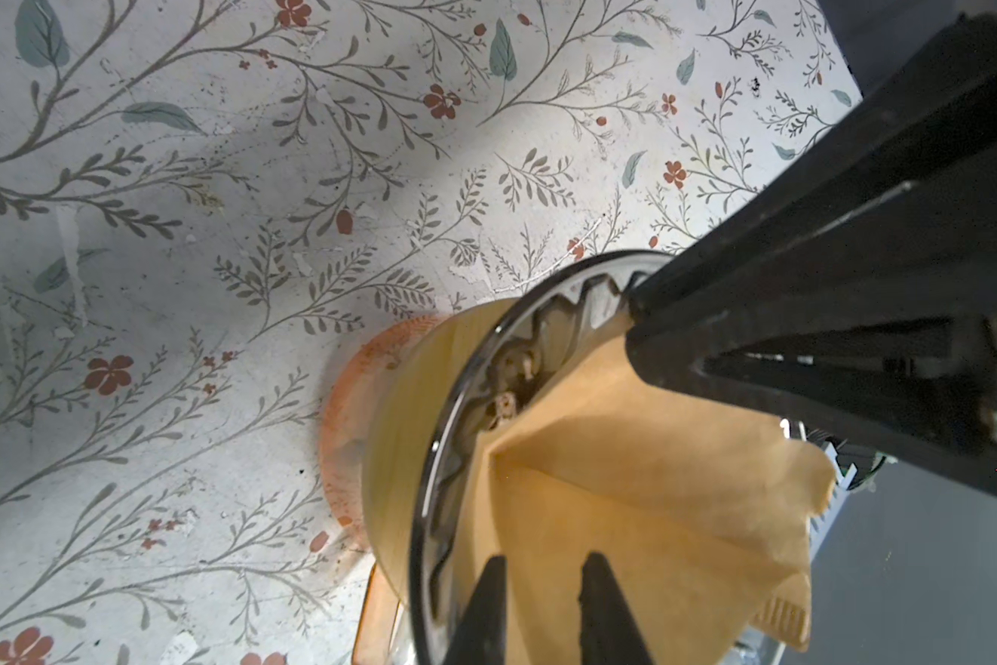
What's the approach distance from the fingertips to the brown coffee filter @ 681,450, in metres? 0.043 m
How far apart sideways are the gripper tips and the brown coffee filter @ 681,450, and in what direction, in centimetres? Right: 3.8 cm
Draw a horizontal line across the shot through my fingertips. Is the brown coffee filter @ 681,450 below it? No
